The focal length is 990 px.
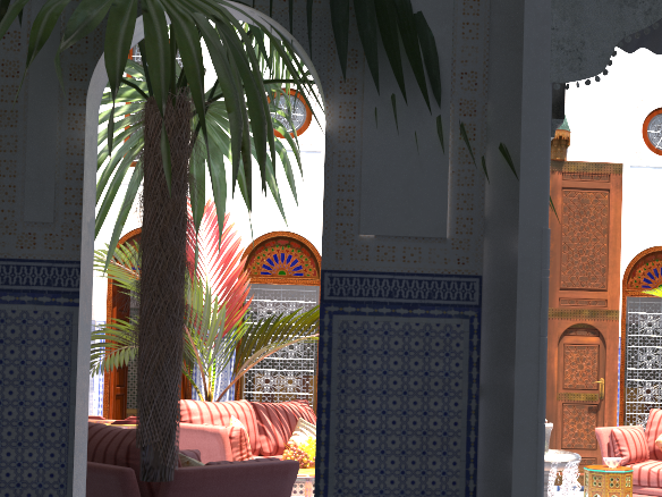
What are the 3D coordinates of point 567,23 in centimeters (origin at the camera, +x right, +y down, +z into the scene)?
(64, -60, 270)

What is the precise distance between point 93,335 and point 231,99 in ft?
15.8

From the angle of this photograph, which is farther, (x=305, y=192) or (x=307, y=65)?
(x=305, y=192)

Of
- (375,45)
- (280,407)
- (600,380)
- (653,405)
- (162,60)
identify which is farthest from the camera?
(653,405)

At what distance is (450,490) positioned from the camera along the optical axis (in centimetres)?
283

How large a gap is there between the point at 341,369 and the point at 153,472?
2.58 feet

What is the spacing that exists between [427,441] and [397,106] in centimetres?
99

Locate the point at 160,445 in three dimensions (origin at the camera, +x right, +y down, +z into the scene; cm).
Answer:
(-55, 64, 322)

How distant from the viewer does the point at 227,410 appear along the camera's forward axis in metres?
6.17

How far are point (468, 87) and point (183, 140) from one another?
0.96 m

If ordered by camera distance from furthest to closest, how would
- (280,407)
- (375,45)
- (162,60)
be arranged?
1. (280,407)
2. (375,45)
3. (162,60)

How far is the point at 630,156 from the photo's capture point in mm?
7662

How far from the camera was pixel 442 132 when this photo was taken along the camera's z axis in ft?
9.67

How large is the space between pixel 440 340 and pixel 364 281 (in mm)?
281

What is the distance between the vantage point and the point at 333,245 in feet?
9.55

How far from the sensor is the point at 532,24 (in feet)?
8.85

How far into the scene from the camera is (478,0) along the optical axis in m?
3.00

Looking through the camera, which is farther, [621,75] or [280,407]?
[621,75]

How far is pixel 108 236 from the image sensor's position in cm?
756

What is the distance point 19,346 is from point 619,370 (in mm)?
5582

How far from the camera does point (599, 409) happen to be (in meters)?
7.38

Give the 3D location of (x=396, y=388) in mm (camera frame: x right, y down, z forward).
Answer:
(189, 408, 2865)

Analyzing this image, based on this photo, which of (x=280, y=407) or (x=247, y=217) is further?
(x=247, y=217)
